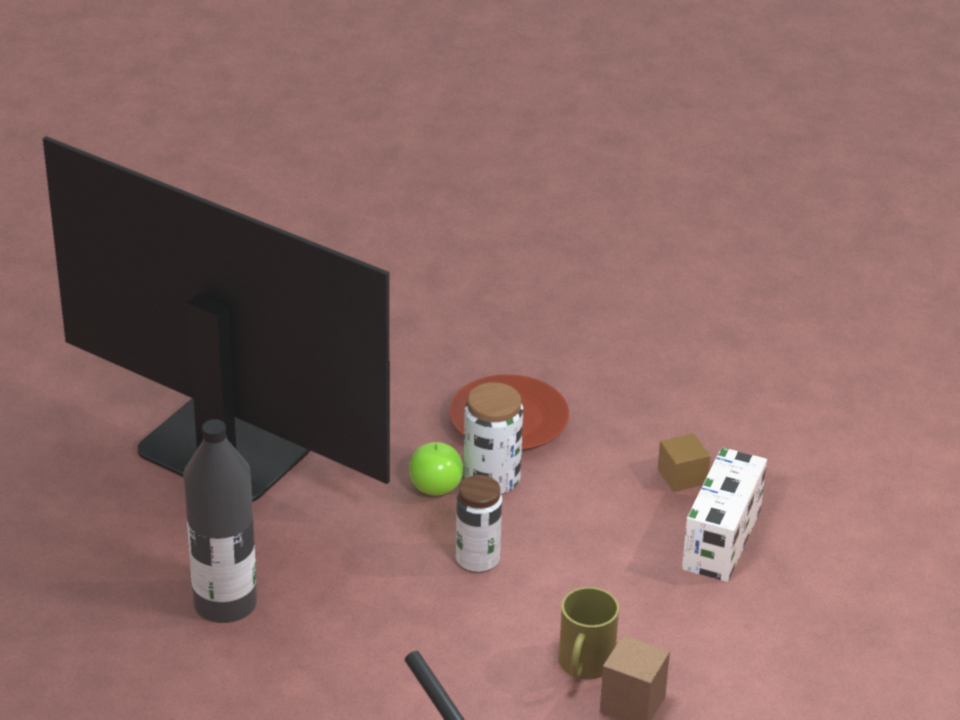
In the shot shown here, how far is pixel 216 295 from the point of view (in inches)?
128.08

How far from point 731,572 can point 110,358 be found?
3.231ft

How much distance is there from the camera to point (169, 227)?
3232 millimetres

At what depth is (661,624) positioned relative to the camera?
3.16 metres

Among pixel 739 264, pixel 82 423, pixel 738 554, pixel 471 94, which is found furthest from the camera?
pixel 471 94

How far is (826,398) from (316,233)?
916 mm

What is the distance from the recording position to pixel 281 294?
3175 mm

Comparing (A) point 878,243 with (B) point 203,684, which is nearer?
(B) point 203,684

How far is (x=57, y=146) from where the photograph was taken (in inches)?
128.95

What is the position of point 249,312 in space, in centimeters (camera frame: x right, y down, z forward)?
(-32.3, -6.7, 323.3)

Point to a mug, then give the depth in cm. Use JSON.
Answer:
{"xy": [587, 631], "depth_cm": 302.3}

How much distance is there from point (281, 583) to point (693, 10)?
1.79 meters

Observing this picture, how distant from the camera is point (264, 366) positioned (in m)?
3.28

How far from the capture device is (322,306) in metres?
3.14

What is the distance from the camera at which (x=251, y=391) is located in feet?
10.90

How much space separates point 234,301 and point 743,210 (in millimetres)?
1097

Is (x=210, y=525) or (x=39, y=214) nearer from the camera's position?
(x=210, y=525)

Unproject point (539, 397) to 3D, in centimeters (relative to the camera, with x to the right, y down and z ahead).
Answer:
(9.1, 5.8, 353.7)

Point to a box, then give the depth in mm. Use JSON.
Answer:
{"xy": [634, 680], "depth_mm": 2967}
